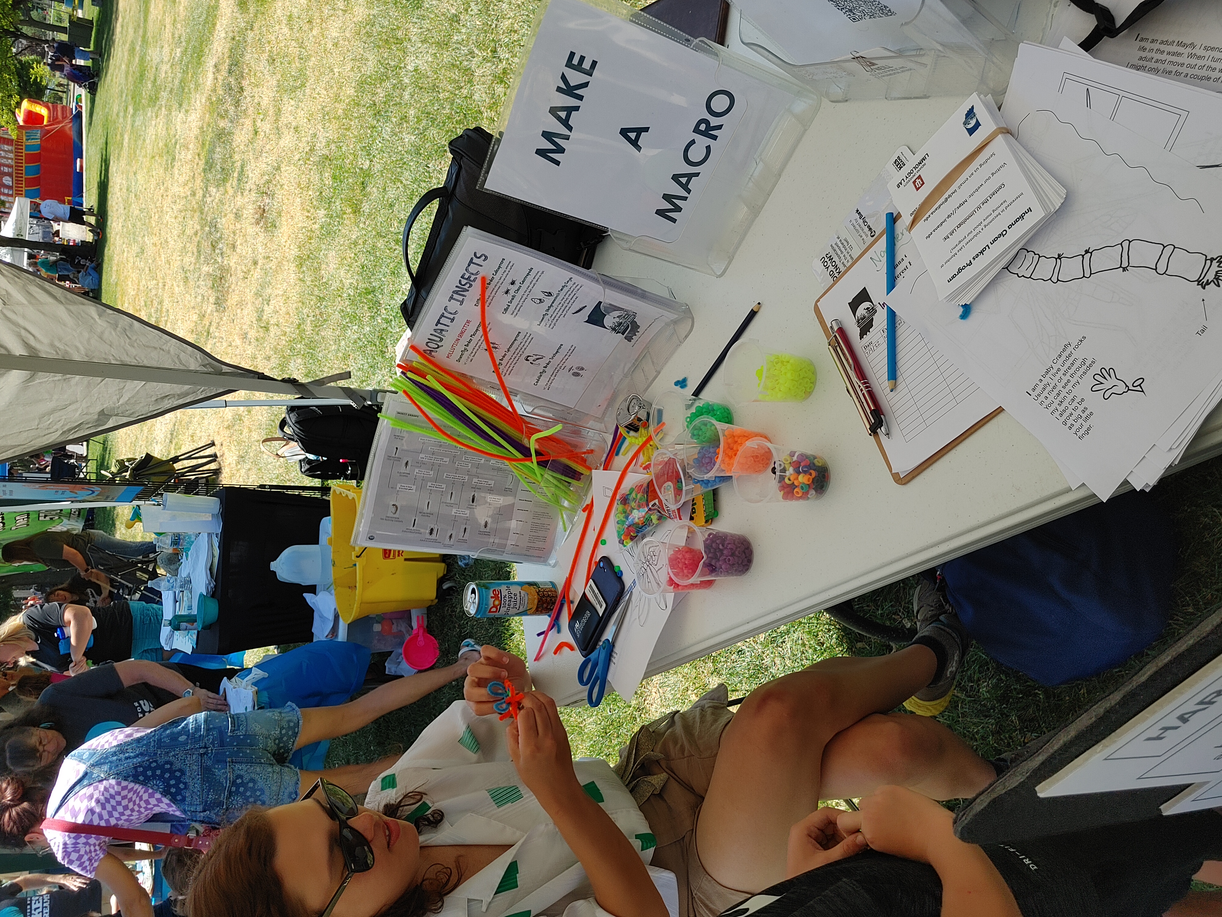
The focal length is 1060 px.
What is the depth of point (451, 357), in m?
1.547
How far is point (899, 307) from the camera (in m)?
1.149
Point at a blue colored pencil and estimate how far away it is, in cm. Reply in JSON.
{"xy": [890, 310], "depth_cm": 117.0}
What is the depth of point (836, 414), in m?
1.252
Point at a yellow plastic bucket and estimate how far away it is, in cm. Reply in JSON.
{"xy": [375, 568], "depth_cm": 253.2}
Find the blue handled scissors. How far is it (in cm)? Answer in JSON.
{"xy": [601, 658], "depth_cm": 152.1}
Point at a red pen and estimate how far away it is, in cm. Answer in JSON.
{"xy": [862, 383], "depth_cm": 119.4}
